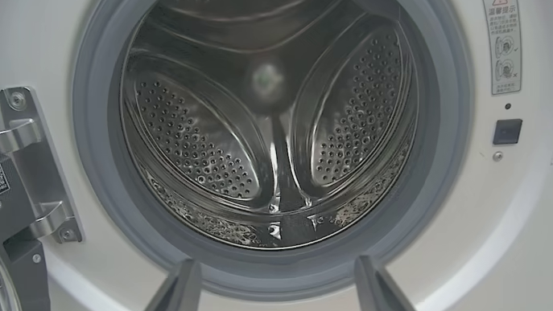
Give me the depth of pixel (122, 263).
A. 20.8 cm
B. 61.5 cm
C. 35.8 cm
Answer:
C
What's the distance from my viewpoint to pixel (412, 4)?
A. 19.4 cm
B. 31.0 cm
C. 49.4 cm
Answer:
B
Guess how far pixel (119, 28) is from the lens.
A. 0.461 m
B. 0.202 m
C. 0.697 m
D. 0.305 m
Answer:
D
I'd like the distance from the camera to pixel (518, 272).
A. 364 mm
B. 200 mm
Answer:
A
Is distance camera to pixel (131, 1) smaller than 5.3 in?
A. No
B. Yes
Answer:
A
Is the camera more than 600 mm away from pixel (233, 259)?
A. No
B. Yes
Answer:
A
